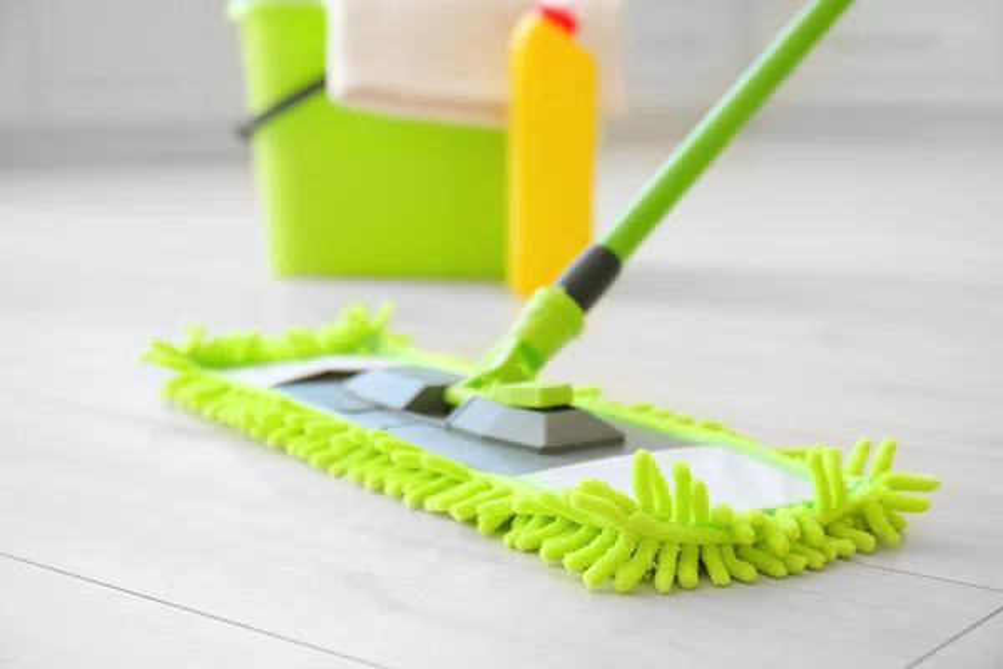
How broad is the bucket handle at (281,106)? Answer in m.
0.012m
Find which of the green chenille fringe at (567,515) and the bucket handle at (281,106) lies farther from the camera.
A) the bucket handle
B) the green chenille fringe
A
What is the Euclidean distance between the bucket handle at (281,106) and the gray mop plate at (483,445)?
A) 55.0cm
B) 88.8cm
B
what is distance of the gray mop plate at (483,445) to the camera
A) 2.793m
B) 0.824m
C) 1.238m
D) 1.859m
C
